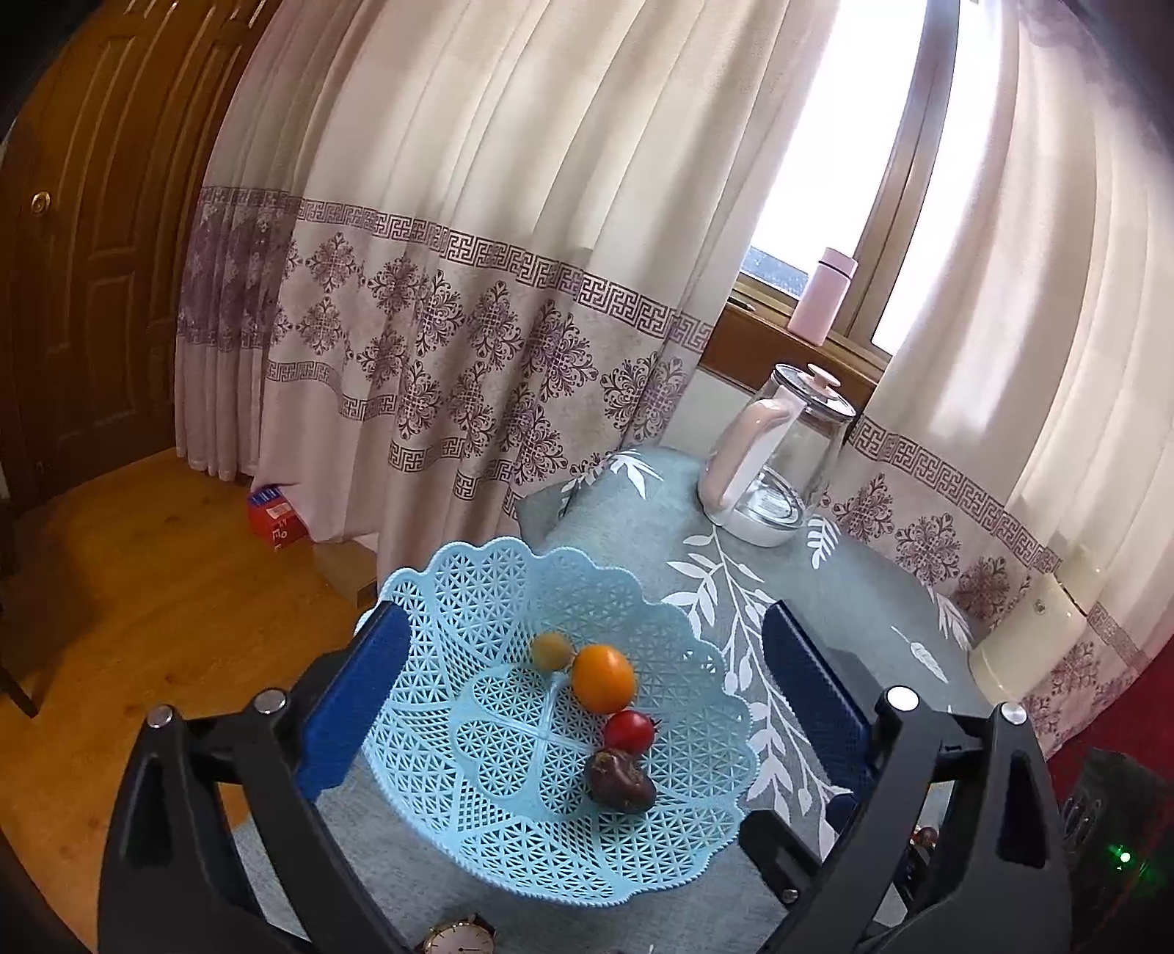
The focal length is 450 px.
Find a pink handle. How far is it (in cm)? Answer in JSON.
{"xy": [750, 443], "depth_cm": 41.9}
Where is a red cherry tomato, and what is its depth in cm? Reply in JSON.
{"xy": [628, 730], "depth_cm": 22.7}
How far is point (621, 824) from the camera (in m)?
0.185
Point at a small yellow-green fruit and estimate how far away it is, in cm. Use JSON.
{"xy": [551, 650], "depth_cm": 25.9}
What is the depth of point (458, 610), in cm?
25.3
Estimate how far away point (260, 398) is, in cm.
104.7
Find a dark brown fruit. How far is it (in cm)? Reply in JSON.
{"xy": [621, 781], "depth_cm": 18.6}
